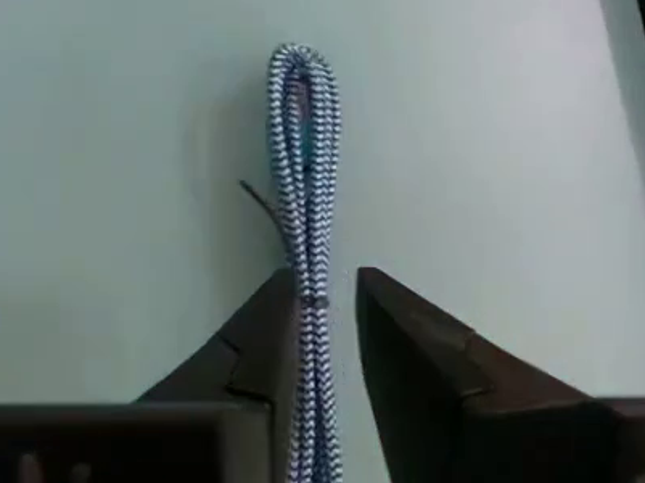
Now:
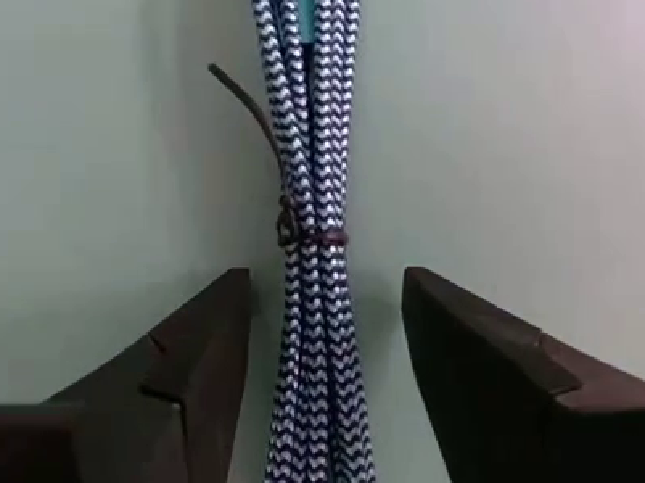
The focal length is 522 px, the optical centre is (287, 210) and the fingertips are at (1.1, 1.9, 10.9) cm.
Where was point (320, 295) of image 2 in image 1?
[313, 341]
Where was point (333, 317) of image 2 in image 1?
[320, 356]
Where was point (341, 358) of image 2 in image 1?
[324, 383]
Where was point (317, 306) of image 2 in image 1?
[310, 348]
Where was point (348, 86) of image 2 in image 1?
[332, 190]
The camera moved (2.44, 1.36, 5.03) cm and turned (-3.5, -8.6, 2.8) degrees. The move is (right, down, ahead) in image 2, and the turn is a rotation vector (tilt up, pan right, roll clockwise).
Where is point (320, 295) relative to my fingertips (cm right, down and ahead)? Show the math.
In image 1: (313, 341)
Lens distortion: small
Corrected for the turn = (313, 341) rotated by (3.5, 8.6, -2.8) degrees = (398, 306)
Disparity in x = 398 - 320 = 78 px
Pixels from centre = 398 - 287 = 111 px
Depth = (focal length × move right - pixels from centre × move ahead) / disparity = (522 × 2.44 - 111 × 5.03) / 78 = (1273.68 - 558.33) / 78 = 715.35 / 78 = 9.2 cm
Right of the camera = (x - centre x) × depth / focal length = (320 - 287) × 9.2 / 522 = 0.6 cm
Down from the camera = (y - centre y) × depth / focal length = (295 - 210) × 9.2 / 522 = 1.5 cm
From the fingertips = (right, down, depth) - fingertips = (0.6, 1.5, 9.2) - (1.1, 1.9, 10.9) = (-0.5, -0.4, -1.7) cm
If I closed now, would that point be between the fingertips? yes
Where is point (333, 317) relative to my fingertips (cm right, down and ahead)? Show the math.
In image 1: (320, 356)
Lens distortion: small
Corrected for the turn = (320, 356) rotated by (3.5, 8.6, -2.8) degrees = (405, 321)
Disparity in x = 405 - 333 = 72 px
Pixels from centre = 405 - 287 = 118 px
Depth = (focal length × move right - pixels from centre × move ahead) / disparity = (522 × 2.44 - 118 × 5.03) / 72 = (1273.68 - 593.54) / 72 = 680.14 / 72 = 9.4 cm
Right of the camera = (x - centre x) × depth / focal length = (333 - 287) × 9.4 / 522 = 0.8 cm
Down from the camera = (y - centre y) × depth / focal length = (317 - 210) × 9.4 / 522 = 1.9 cm
From the fingertips = (right, down, depth) - fingertips = (0.8, 1.9, 9.4) - (1.1, 1.9, 10.9) = (-0.3, 0.0, -1.5) cm
If I closed now, would that point be between the fingertips? yes
